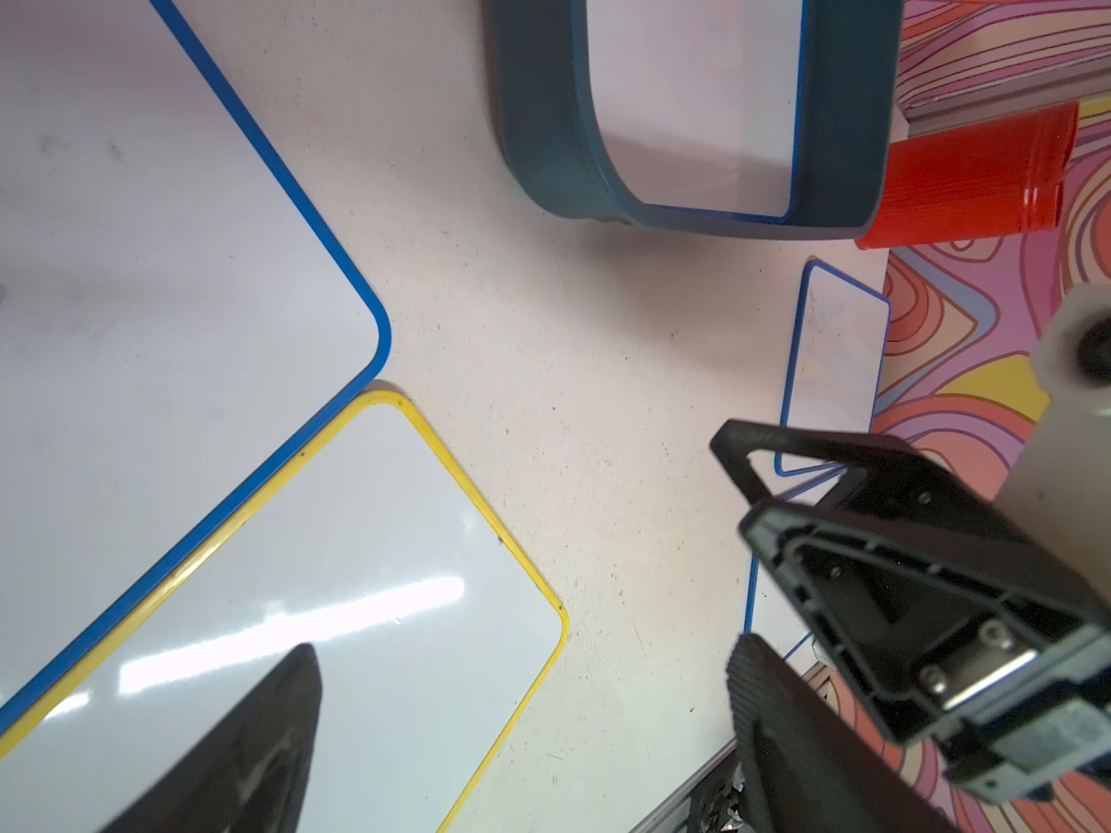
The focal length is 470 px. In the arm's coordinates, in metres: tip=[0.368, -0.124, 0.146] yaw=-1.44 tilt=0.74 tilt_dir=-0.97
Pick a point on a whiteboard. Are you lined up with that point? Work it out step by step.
Whiteboard: at (383, 568)
Where the gripper would land, going straight down: (310, 499)
Offset right in the image: about 0.030 m
Offset up in the image: about -0.038 m
Image right, in the arm's axes = (cos(yaw), sin(yaw)) = (cos(-1.44), sin(-1.44)) = (0.130, -0.991)
Image up, in the arm's axes = (-sin(yaw), cos(yaw)) = (0.991, 0.130)
Move = offset right * image right + offset up * image up = 0.030 * (0.130, -0.991) + (-0.038) * (0.991, 0.130) = (-0.034, -0.035) m
Target = tip + move = (0.368, -0.124) + (-0.034, -0.035) = (0.334, -0.159) m
Length of the move = sqrt((-0.034)^2 + (-0.035)^2) = 0.049 m
Lined up (within 0.02 m)? 0.049 >= 0.02, so no
